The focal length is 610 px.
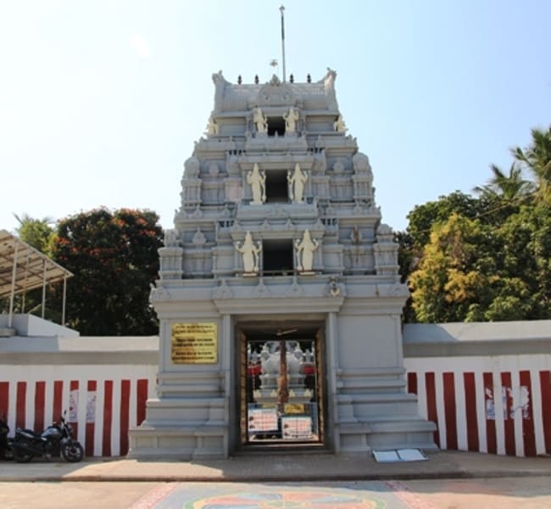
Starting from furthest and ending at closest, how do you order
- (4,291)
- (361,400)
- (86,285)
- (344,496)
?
(86,285), (4,291), (361,400), (344,496)

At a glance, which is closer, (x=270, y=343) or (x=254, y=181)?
(x=254, y=181)

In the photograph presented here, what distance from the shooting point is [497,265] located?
26.7 metres

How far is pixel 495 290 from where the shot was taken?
25594 mm

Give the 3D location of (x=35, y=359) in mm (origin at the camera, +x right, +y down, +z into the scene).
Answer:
(-6308, 2748, 15953)

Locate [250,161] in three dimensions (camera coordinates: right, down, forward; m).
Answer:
(-0.70, -2.61, 17.06)

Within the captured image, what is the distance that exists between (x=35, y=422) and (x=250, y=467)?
20.8ft

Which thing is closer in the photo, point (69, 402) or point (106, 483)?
point (106, 483)

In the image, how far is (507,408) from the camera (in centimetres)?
1508

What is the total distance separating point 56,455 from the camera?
1487 cm

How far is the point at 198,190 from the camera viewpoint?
1711cm

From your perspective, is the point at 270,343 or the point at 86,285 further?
the point at 270,343

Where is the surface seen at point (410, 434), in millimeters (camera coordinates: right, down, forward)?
(3184, 4242, 14312)

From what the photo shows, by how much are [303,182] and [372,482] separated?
8465mm

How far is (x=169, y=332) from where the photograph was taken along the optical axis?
1539 centimetres

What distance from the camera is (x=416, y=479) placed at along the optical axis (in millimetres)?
11633

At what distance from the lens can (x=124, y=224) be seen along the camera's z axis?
3183cm

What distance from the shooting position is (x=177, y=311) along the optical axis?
15.5 m

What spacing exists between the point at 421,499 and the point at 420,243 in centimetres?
2590

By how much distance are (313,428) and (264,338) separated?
4.69m

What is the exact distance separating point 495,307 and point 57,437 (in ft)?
57.2

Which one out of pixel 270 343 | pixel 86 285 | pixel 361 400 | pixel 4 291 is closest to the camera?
pixel 361 400

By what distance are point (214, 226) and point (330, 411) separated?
5.86 m
